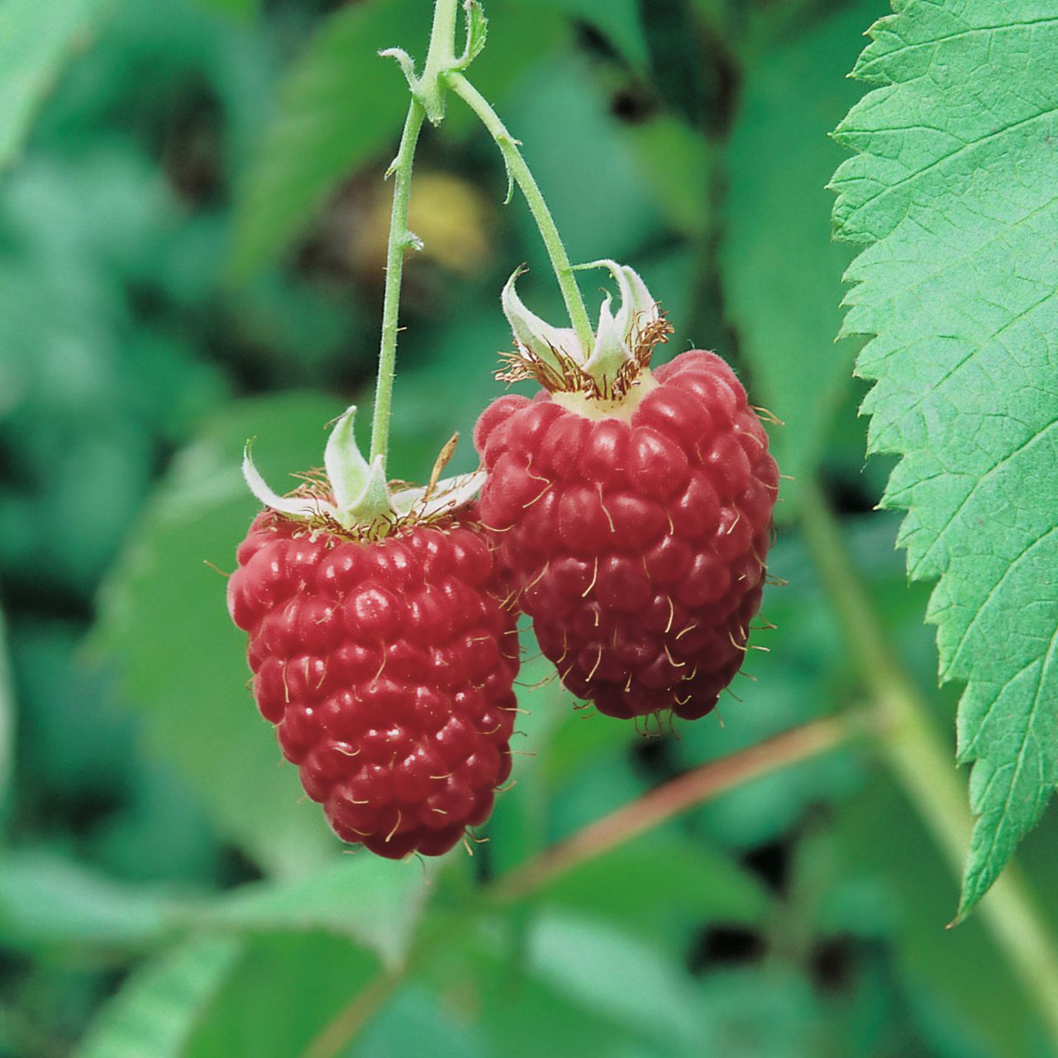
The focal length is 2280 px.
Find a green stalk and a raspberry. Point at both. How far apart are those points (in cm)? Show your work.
Green stalk: pixel (395, 282), depth ≈ 14.7 cm
Raspberry: pixel (636, 531), depth ≈ 14.5 cm
Gap across the image ≈ 2.2 cm
Depth gap = 14.7 - 14.5 = 0.2 cm
Straight-line distance = √(gap across the image² + depth gap²) = √(2.2² + 0.2²) = 2.2 cm
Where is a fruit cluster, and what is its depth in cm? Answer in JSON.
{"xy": [540, 545], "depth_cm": 14.7}
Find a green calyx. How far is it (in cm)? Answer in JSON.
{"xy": [361, 490], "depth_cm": 15.6}
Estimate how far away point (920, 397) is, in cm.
13.2
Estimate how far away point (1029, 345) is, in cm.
13.2
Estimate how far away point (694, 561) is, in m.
0.146
